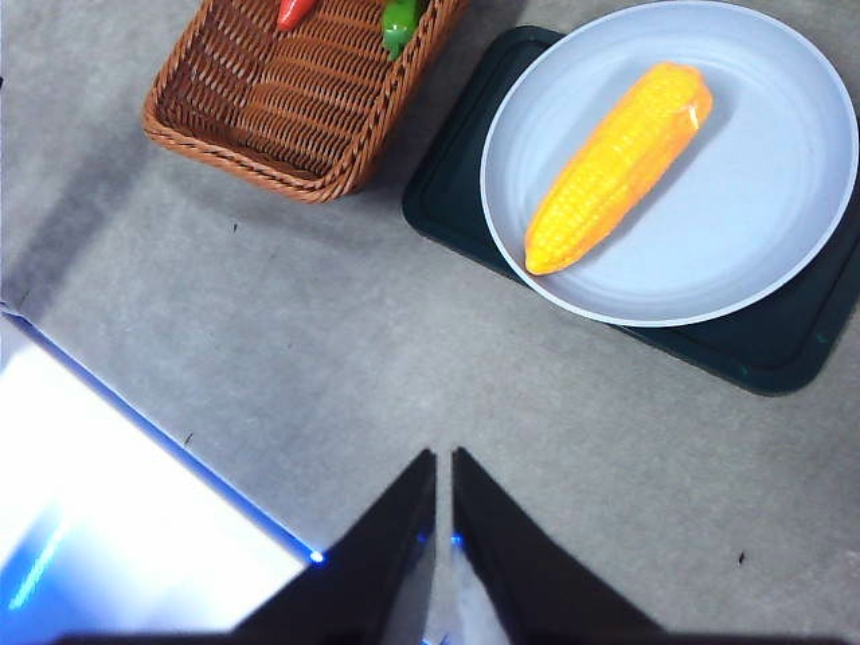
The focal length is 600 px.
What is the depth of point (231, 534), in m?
0.39
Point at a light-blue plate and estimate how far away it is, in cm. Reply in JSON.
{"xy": [794, 229], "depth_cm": 32.2}
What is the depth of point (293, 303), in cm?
42.7
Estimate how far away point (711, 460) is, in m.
0.32
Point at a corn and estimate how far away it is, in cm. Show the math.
Pixel: (614, 167)
Opposite edges: (529, 272), (696, 70)
Size in pixels = √((696 - 529)² + (272 - 70)²) = 262 px
Real size ≈ 13.8 cm
Depth = focal length · real size / size in pixels = 600 · 13.8 / 262 = 31.6 cm
